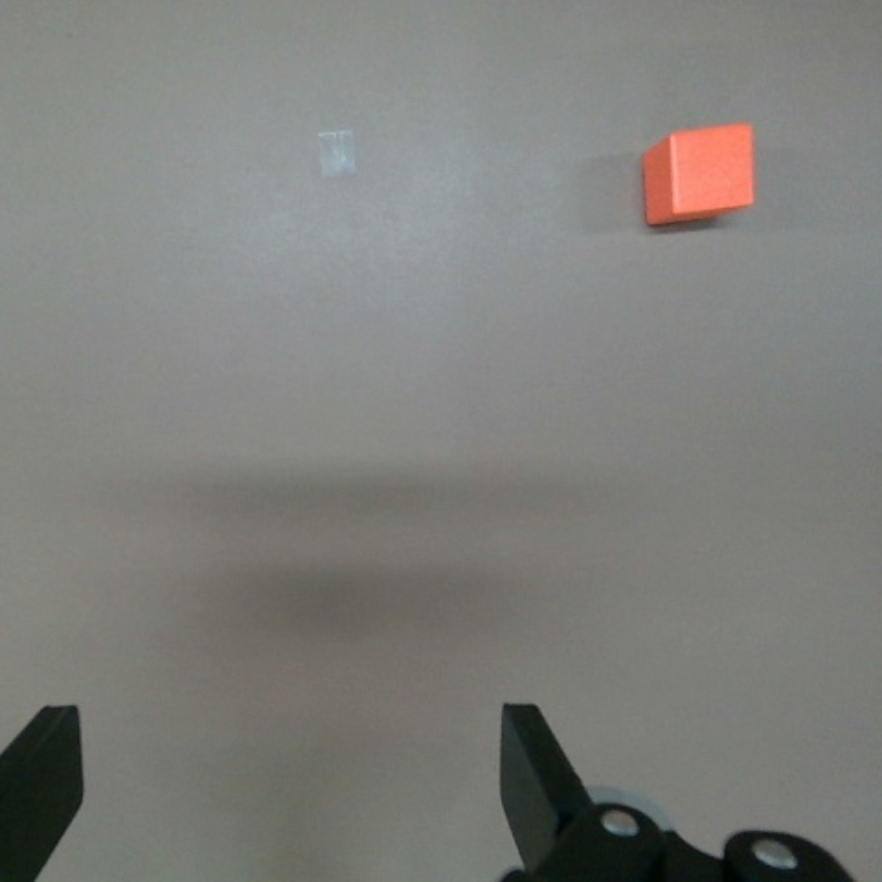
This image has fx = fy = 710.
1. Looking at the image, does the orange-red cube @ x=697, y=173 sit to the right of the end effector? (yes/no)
Yes
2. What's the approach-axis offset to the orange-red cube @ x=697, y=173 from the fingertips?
0.305 meters
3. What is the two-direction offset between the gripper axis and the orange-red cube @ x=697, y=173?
Right 0.238 meters / up 0.212 meters
